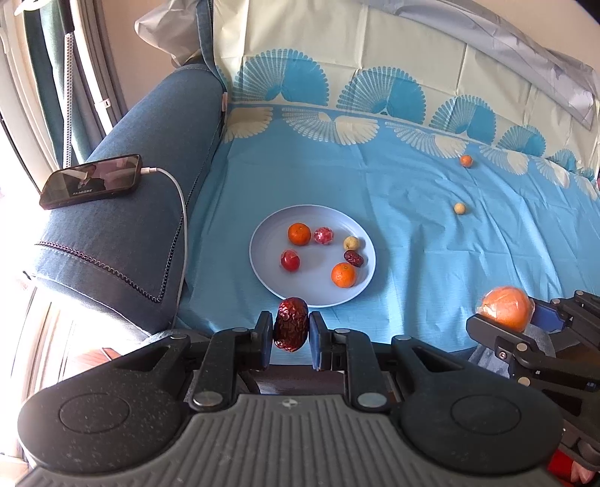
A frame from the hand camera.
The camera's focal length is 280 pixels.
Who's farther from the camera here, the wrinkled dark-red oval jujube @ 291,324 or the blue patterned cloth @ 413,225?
The blue patterned cloth.
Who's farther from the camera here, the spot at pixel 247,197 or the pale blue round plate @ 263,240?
The spot at pixel 247,197.
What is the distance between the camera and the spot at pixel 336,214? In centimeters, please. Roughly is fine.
Around 49 cm.
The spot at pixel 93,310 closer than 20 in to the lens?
Yes.
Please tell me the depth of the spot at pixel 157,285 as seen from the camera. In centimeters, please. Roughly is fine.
Around 33 cm.
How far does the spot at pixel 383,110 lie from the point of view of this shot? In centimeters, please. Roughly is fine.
Around 71 cm.
